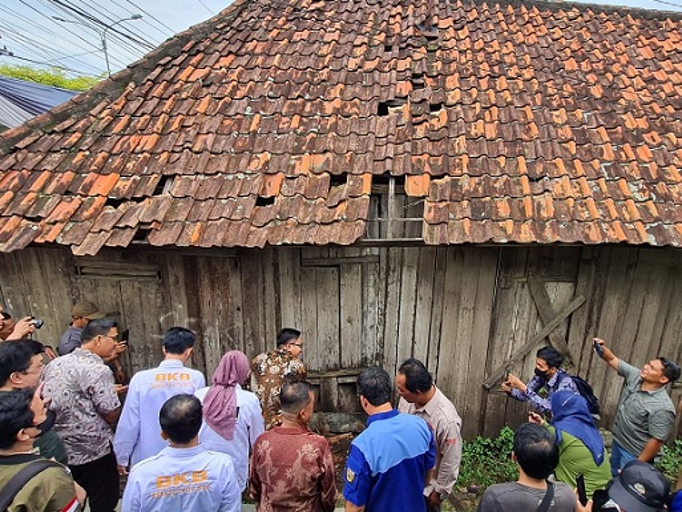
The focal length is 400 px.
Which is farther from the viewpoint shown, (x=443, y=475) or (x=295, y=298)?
(x=295, y=298)

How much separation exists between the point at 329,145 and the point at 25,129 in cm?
362

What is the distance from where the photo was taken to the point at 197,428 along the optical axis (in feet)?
8.68

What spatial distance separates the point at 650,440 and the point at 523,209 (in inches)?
99.4

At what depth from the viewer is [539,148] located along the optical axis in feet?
15.2

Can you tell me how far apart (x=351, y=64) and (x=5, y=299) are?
17.4 feet

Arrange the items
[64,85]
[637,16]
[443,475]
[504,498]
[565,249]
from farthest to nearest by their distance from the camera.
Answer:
[64,85] > [637,16] > [565,249] > [443,475] > [504,498]

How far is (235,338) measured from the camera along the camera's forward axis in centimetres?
513

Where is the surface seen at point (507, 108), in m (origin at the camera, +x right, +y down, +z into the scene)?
(2.21, -1.95, 5.08)

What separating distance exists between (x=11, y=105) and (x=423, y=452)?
410 inches

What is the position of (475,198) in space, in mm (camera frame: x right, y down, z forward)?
(1470, -621, 4215)

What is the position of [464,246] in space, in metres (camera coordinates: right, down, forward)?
(1.43, -0.11, 4.47)

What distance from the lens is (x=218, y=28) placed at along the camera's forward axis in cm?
648

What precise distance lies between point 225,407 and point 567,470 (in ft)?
9.23

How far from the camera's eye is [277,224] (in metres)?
4.16

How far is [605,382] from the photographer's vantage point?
508 cm

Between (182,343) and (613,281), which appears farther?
(613,281)

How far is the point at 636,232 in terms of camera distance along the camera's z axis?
3.87 meters

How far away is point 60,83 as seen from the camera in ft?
101

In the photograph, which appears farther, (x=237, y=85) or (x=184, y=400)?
(x=237, y=85)

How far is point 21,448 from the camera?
2599 mm

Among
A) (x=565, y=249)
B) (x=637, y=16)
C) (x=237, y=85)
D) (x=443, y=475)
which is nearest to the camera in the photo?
(x=443, y=475)

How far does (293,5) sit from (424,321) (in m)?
5.76
